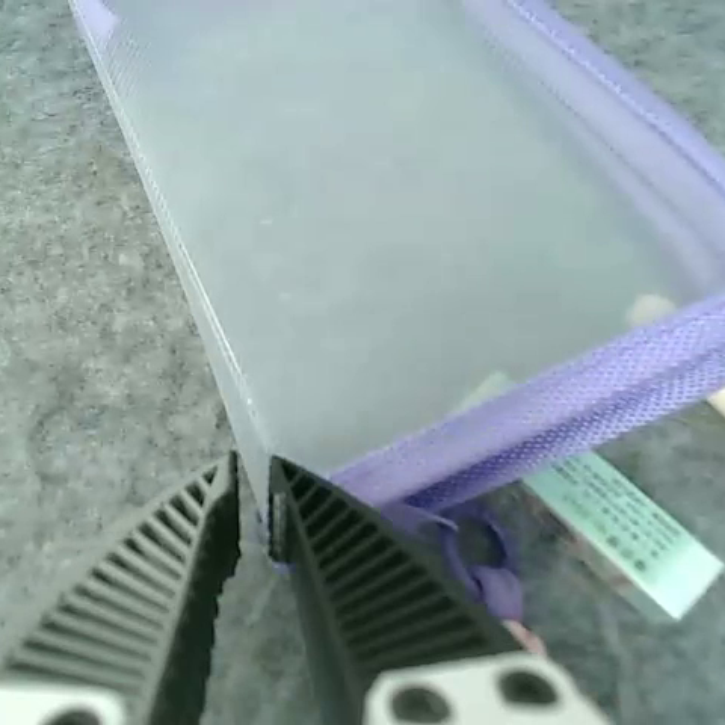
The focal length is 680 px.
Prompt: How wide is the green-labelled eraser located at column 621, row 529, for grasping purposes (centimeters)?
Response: approximately 2.0 centimeters

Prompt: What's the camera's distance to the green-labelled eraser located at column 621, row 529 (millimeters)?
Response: approximately 142 millimeters

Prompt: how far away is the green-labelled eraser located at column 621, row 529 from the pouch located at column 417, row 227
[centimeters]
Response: approximately 9.5 centimeters

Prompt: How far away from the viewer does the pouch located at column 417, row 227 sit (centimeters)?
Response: approximately 19.3 centimeters

